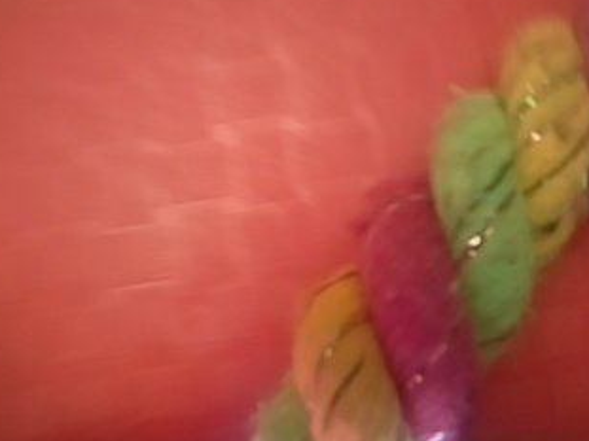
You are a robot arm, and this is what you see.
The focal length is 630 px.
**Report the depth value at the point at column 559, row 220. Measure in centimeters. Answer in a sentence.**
The point at column 559, row 220 sits about 7.4 cm away.

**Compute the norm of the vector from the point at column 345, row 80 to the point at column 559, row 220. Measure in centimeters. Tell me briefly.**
Around 3.2 cm.

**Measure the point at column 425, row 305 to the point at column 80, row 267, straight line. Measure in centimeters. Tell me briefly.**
Approximately 4.5 cm.

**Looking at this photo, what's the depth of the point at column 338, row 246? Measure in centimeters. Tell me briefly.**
About 8.1 cm from the camera.

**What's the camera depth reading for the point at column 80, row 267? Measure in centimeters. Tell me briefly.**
About 8.2 cm.

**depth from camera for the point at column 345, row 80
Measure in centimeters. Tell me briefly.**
8.2 cm, roughly.

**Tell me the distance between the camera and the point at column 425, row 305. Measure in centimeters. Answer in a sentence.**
That's 7.0 cm.

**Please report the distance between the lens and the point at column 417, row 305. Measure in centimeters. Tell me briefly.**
Somewhere near 7.0 cm.

